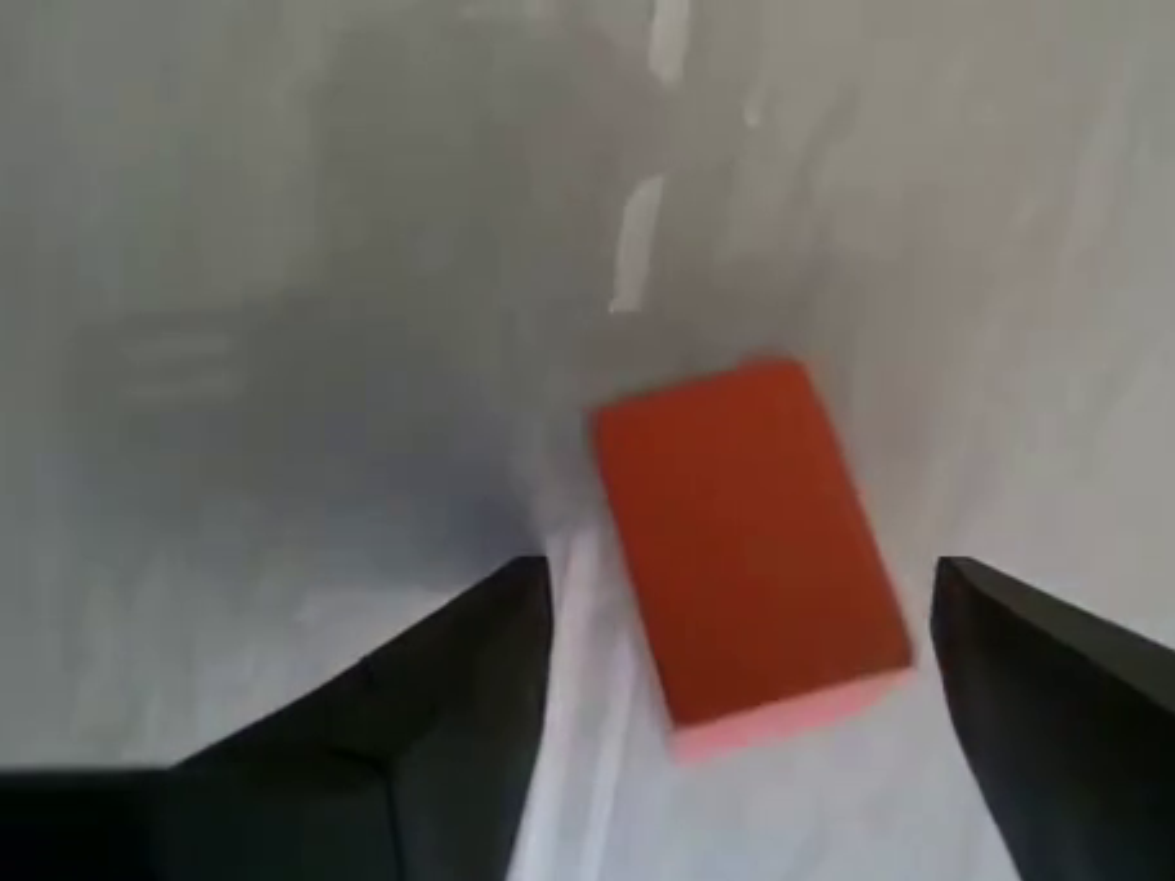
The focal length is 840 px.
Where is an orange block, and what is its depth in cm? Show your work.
Location: (753, 565)
Opposite edges: (698, 381), (801, 727)
Size in pixels = √((801 − 698)² + (727 − 381)²) = 361 px
Real size ≈ 4.6 cm
Depth = focal length × real size / size in pixels = 840 × 4.6 / 361 = 10.7 cm
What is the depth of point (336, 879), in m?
0.052
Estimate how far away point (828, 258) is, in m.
0.117
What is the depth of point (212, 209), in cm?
9.8
